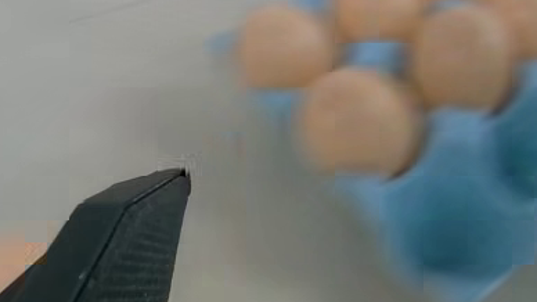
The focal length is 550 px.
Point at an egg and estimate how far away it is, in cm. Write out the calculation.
Position in the image: (287, 49)
Opposite edges: (237, 46), (337, 46)
Size in pixels = 337 − 237 = 100 px
True size ≈ 3.8 cm
Distance from the camera = focal length × true size / size in pixels = 550 × 3.8 / 100 = 20.9 cm
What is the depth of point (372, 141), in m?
0.18
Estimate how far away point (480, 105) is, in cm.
19.9
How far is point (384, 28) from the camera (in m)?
0.22
